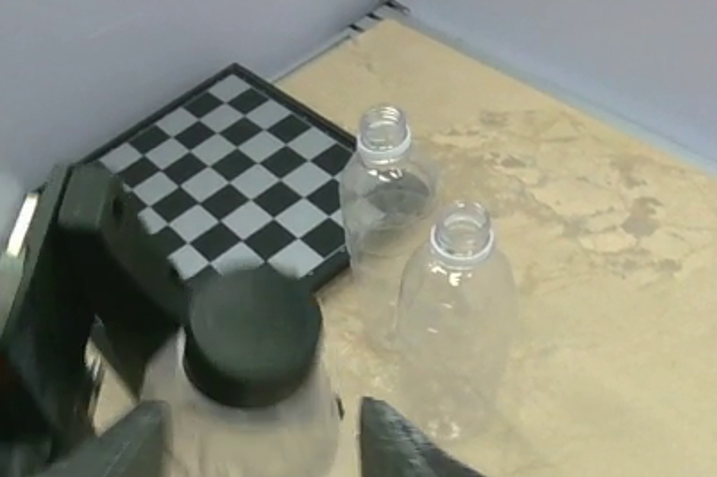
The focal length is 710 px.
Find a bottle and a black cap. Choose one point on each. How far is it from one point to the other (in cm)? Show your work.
Bottle: at (456, 320), depth ≈ 38.1 cm
Black cap: at (254, 327), depth ≈ 14.7 cm
Offset in the image plane ≈ 10.6 cm
Depth offset = 38.1 - 14.7 = 23.4 cm
Total distance = √(offset in the image plane² + depth offset²) = √(10.6² + 23.4²) = 25.7 cm
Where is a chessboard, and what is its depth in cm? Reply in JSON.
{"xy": [235, 168], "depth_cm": 68.7}
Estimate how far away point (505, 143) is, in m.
0.666
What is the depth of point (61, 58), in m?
0.683
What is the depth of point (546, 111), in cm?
68.3
